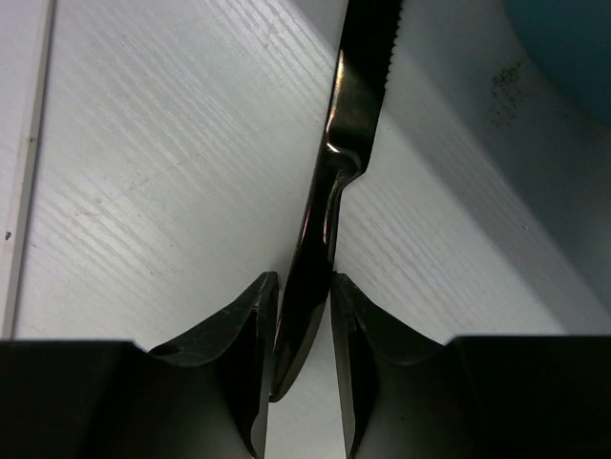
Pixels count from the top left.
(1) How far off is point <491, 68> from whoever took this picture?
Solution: Approx. 14.0 cm
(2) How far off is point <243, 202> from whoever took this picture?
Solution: Approx. 14.5 cm
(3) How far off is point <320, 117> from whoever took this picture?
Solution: Approx. 14.0 cm
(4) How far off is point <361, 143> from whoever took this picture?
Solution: Approx. 14.1 cm
